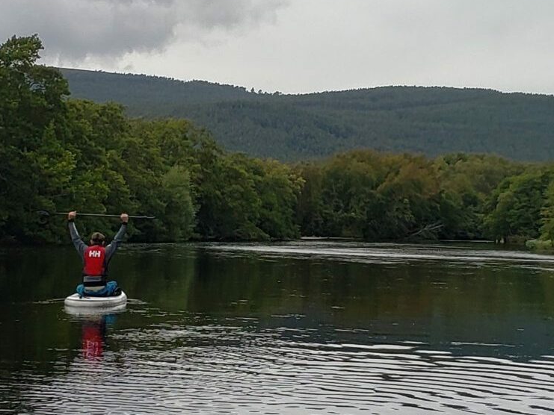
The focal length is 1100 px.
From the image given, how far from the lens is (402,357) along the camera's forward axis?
22.2 meters

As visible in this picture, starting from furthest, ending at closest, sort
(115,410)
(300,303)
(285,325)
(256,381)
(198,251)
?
(198,251), (300,303), (285,325), (256,381), (115,410)

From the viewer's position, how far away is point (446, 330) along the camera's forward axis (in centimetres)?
2762

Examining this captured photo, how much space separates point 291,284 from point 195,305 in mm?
10964

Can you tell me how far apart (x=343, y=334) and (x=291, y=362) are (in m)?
5.37

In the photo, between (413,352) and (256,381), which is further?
(413,352)

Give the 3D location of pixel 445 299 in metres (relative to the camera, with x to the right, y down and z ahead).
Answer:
(5.77, 3.17, 37.41)

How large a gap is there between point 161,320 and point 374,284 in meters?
17.6

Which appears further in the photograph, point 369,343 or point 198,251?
point 198,251

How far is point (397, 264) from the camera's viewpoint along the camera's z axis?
6391 centimetres

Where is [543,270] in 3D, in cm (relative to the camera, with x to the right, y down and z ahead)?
(1465, 348, 5956)

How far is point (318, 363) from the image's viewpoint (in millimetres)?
21014

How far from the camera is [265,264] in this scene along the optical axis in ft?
198

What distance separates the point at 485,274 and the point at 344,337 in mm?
30292

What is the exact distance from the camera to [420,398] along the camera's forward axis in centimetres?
1720

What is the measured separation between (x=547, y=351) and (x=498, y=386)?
18.0 feet

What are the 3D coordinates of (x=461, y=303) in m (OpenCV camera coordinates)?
(6.11, 3.18, 36.11)

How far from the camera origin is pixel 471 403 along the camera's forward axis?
16886mm

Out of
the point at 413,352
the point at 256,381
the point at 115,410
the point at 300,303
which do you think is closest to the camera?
the point at 115,410

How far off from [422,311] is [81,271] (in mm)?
21487

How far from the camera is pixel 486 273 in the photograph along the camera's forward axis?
5526cm

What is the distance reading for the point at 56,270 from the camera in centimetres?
4973

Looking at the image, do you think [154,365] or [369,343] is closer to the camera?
[154,365]
